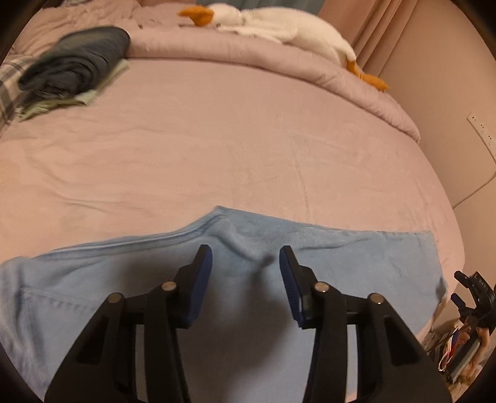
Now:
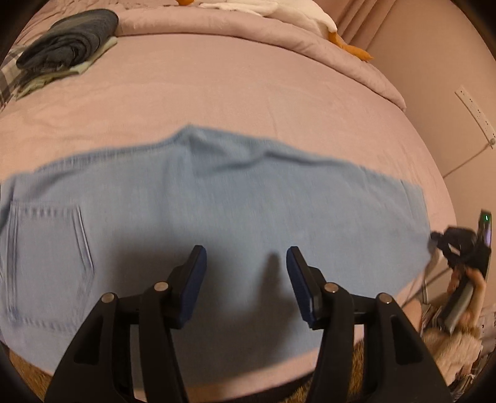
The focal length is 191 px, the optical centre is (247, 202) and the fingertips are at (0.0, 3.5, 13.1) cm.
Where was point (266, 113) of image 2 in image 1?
[295, 180]
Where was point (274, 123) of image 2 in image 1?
[304, 193]
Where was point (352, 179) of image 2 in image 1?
[374, 249]
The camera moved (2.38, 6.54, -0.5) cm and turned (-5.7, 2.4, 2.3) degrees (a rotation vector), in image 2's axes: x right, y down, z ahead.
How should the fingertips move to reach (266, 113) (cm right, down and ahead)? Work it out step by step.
In image 1: (295, 180)
Lens distortion: too large to triangulate
Estimated depth ≈ 23.3 cm
Right of the camera ≈ 2.5 cm
Down from the camera ≈ -11.8 cm
Offset = (right, down, depth) - fingertips = (2.5, -11.8, 23.3) - (0.0, 3.5, 13.1) = (2.5, -15.3, 10.2) cm
Is that point where the fingertips would close? no
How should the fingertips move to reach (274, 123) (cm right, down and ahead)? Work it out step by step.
In image 1: (304, 193)
Lens distortion: too large to triangulate
Estimated depth ≈ 22.7 cm
Right of the camera ≈ 3.4 cm
Down from the camera ≈ -10.1 cm
Offset = (right, down, depth) - fingertips = (3.4, -10.1, 22.7) - (0.0, 3.5, 13.1) = (3.4, -13.6, 9.6) cm
Is that point where the fingertips would close? no
